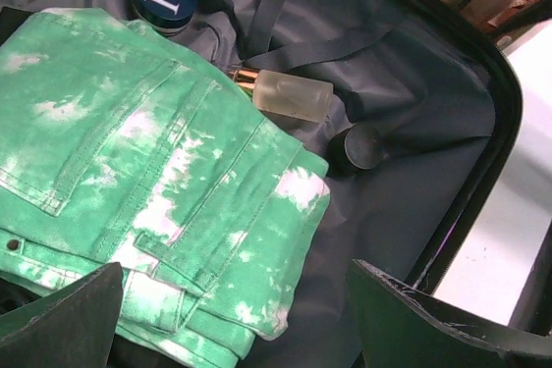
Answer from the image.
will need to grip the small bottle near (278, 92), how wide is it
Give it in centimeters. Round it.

4 centimeters.

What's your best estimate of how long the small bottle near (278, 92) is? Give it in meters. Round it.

0.09 meters.

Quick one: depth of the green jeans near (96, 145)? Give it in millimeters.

273 millimeters.

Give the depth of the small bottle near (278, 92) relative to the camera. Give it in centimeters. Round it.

36 centimeters.

